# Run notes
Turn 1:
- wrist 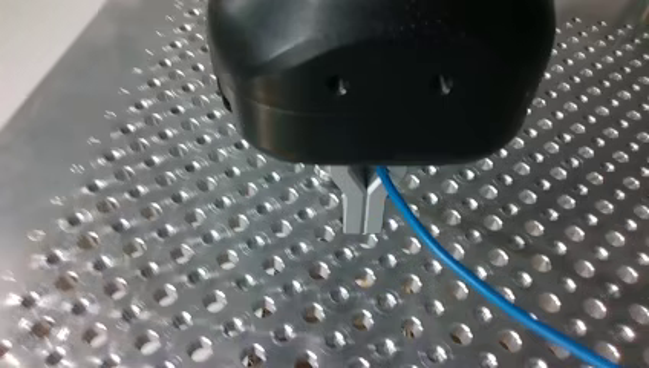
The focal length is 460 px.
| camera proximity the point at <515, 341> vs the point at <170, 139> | the point at <515, 341> |
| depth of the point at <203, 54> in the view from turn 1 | 29 cm |
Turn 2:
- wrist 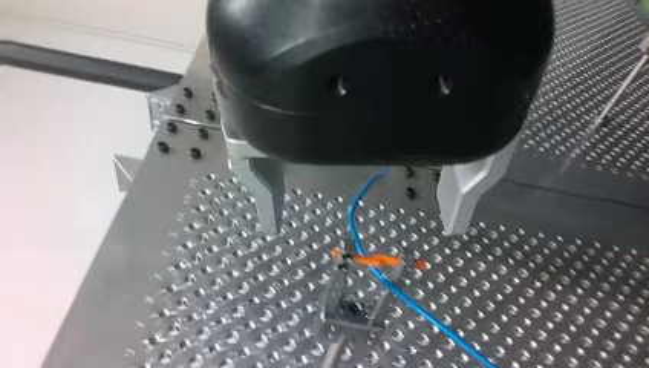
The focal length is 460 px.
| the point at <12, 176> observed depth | 42 cm |
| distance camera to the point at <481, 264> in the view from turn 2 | 42 cm |
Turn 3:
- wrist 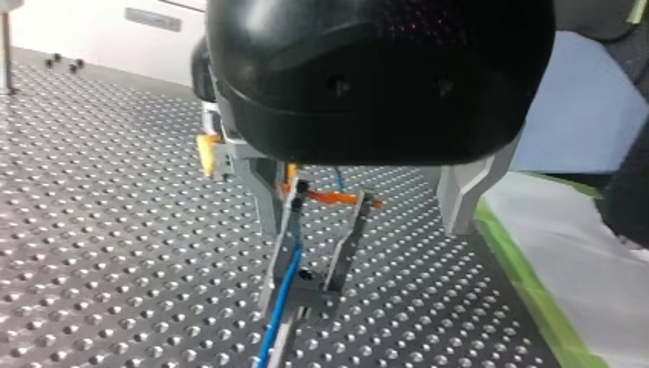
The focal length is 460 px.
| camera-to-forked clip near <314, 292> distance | 18 cm |
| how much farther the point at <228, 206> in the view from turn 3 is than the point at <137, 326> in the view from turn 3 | 15 cm |
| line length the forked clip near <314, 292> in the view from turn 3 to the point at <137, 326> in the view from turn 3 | 17 cm |
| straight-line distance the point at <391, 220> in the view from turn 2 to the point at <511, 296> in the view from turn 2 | 12 cm |
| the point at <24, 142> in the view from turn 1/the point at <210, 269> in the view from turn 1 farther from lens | the point at <24, 142> in the view from turn 1 |
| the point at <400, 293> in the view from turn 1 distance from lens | 20 cm |
